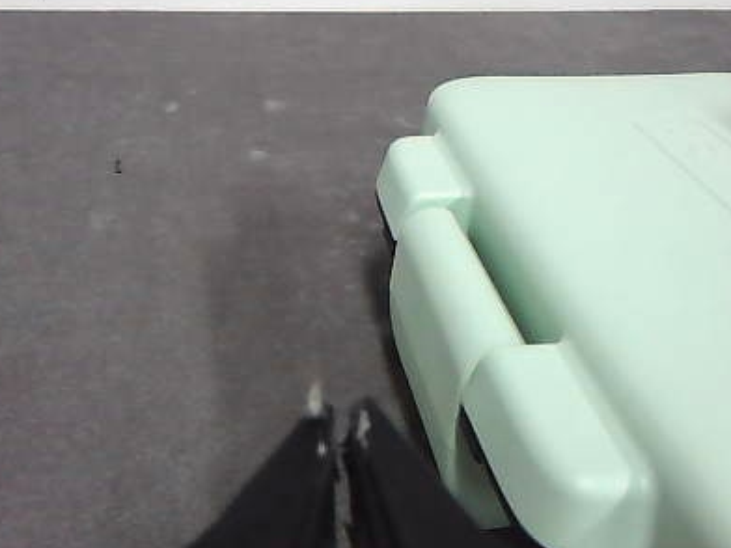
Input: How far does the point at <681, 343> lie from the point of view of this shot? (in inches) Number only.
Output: 8.1
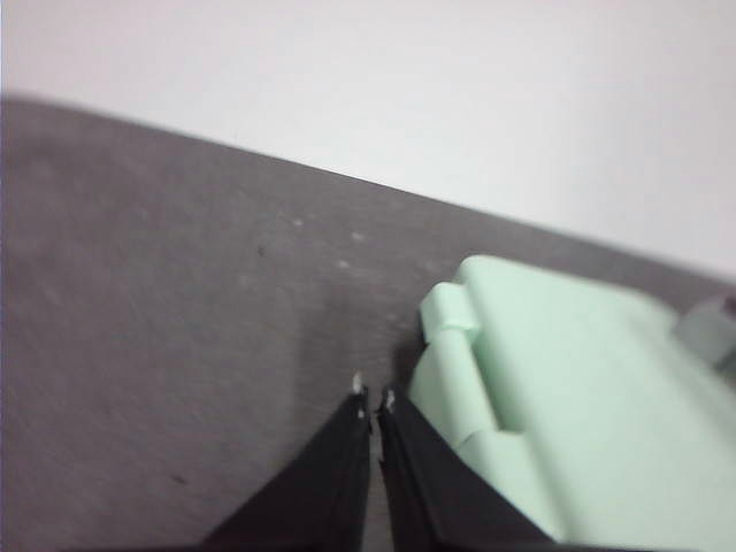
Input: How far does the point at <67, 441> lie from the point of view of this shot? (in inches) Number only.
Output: 9.7
